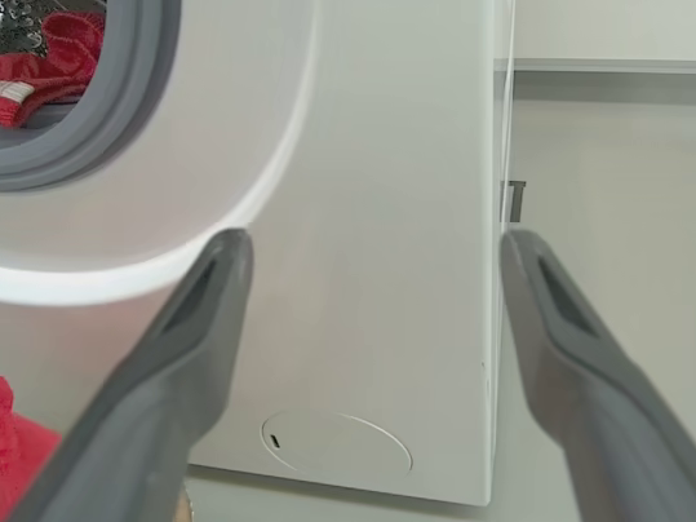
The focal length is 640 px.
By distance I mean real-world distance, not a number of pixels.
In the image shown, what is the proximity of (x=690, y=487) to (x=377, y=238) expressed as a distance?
0.238 meters

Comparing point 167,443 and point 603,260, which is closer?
point 167,443

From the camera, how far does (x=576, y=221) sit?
70.8 centimetres

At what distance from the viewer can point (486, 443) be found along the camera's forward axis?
406mm

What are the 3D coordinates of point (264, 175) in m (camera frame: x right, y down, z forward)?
(-0.039, -0.041, 0.298)

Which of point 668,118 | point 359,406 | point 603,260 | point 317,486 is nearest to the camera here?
point 359,406

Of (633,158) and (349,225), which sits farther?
(633,158)

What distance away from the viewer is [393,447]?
0.428 metres

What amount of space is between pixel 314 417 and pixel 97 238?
0.175 metres

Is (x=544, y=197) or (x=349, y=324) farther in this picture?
(x=544, y=197)

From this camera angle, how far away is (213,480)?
531mm

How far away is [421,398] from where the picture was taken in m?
0.383

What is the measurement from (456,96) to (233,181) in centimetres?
12.5

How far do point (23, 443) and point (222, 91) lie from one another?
0.589 ft

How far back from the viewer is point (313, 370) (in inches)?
15.12

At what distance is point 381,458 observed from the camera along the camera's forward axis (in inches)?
17.39

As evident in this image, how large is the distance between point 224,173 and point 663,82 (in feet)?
2.614

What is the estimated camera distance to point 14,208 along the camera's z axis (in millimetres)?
368

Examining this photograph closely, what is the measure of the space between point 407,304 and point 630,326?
1.187 ft

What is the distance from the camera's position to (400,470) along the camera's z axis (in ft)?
1.471

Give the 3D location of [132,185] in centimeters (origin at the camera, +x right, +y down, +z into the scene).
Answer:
(-11.3, -4.0, 33.2)

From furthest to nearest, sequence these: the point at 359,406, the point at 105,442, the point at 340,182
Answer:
the point at 359,406, the point at 340,182, the point at 105,442

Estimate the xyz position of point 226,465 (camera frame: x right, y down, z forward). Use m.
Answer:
(-0.091, 0.152, 0.500)
